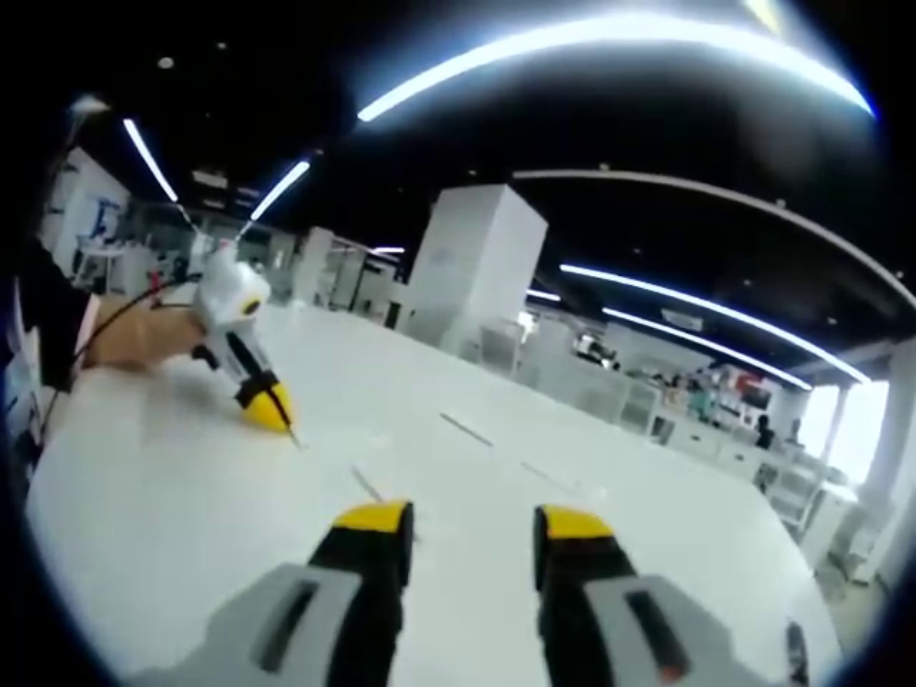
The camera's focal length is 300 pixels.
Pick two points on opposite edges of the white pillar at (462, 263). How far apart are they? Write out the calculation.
Physical size ≈ 124.0 cm
Opposite edges: (420, 250), (528, 284)
Size in pixels = √((528 - 420)² + (284 - 250)²) = 113 px
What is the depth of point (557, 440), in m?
0.538
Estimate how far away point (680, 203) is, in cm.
205.3
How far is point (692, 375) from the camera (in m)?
4.037
